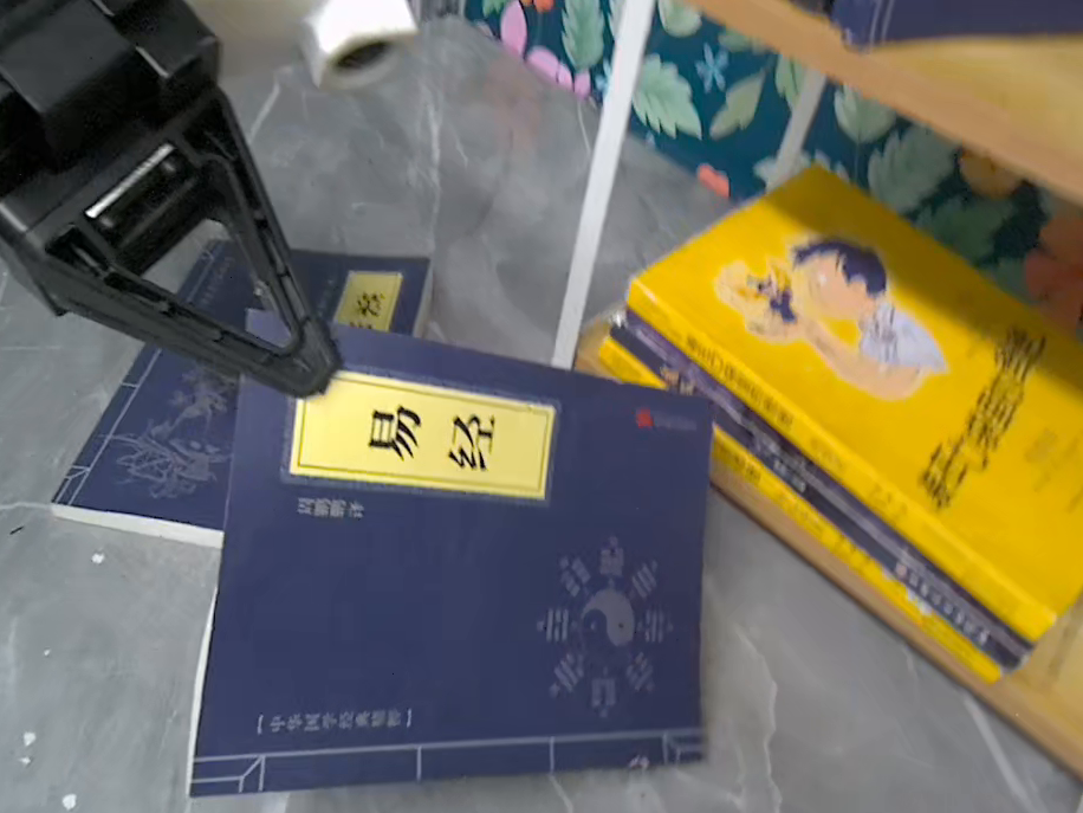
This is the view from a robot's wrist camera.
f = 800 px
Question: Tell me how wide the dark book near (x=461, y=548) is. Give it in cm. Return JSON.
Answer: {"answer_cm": 16.8}

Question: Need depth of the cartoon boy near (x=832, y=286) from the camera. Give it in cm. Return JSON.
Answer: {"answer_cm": 38.6}

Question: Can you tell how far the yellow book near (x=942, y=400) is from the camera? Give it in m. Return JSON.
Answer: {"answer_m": 0.347}

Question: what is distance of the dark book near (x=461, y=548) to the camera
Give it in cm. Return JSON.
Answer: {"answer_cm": 26.9}

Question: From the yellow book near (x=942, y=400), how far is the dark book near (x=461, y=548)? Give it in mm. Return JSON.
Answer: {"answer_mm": 224}

